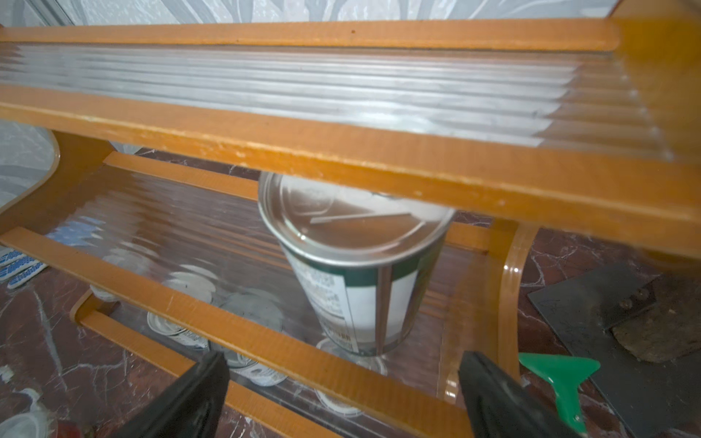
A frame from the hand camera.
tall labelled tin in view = yes
